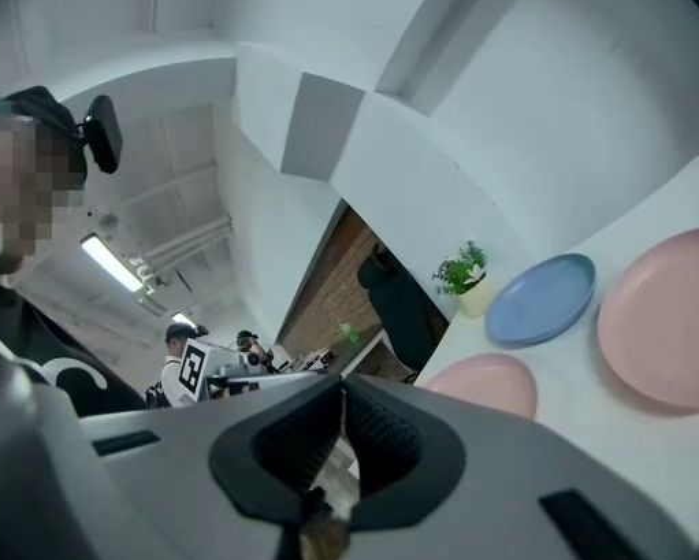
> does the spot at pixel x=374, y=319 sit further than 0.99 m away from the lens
Yes.
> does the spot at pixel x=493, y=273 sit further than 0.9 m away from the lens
No.
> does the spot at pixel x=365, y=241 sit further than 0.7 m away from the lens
Yes.
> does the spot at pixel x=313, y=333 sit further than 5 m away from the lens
No.
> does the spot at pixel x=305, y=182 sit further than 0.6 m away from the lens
Yes.
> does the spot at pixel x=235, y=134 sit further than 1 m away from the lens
Yes.
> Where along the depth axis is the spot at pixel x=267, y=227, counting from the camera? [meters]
1.73 m.
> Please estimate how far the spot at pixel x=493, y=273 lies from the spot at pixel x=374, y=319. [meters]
1.09 m.
